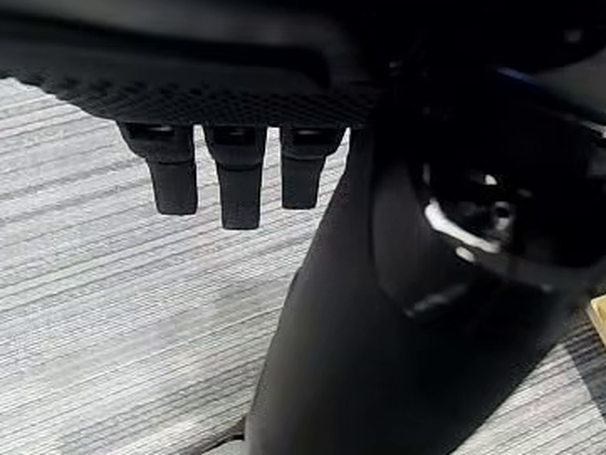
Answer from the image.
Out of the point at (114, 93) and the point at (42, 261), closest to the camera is the point at (114, 93).
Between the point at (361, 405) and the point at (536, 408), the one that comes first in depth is the point at (361, 405).
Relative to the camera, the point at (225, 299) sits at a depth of 22.2 inches.
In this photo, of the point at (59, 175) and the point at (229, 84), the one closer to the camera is the point at (229, 84).
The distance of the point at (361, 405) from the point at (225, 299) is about 20.0 inches.
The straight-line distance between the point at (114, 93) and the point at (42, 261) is 21.5 inches.
